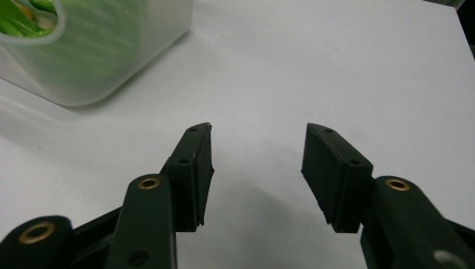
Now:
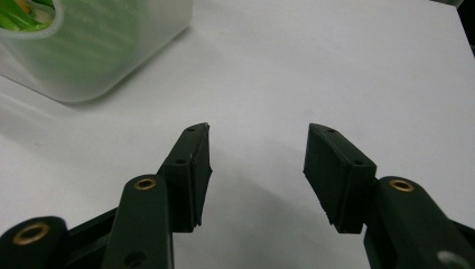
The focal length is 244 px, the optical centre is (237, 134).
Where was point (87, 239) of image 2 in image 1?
[89, 239]
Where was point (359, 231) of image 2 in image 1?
[355, 231]
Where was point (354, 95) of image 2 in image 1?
[353, 97]
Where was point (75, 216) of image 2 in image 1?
[77, 218]
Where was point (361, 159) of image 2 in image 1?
[358, 159]
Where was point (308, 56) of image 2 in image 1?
[307, 58]
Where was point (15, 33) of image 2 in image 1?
[18, 39]
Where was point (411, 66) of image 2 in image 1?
[410, 67]
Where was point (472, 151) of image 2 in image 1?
[470, 152]
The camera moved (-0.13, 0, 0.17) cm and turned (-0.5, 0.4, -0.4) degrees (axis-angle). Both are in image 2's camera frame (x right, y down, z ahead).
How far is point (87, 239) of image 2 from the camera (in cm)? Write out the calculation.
Same point in image 1: (89, 239)
Lens distortion: small
Corrected for the turn = (89, 239) rotated by (0.5, -0.4, 0.4) degrees = (86, 236)
Shift in y = 236 − 239 = -3 px, too small to triangulate
Estimated depth ≈ 6.1 cm
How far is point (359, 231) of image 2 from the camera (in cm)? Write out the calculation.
Same point in image 1: (355, 231)
Lens distortion: small
Corrected for the turn = (355, 231) rotated by (0.5, -0.4, 0.4) degrees = (352, 229)
Shift in x = 352 − 359 = -7 px, too small to triangulate
Estimated depth ≈ 7.6 cm
